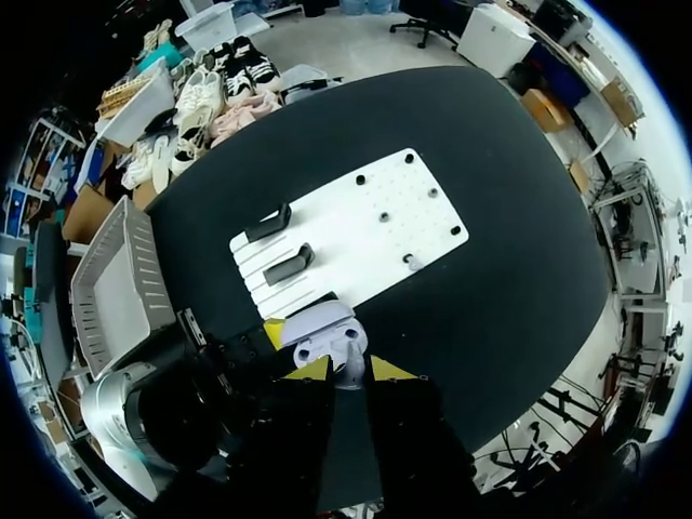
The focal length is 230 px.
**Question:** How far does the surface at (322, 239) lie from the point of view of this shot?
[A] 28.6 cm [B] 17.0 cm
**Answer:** A

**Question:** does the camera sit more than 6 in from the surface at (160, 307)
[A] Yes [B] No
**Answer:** A

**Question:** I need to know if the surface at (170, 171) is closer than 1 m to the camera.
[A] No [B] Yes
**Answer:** B

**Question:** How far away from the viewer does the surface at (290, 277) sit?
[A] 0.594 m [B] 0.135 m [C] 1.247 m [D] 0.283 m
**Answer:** D

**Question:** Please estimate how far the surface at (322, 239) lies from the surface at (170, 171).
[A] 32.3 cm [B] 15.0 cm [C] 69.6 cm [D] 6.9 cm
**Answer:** C

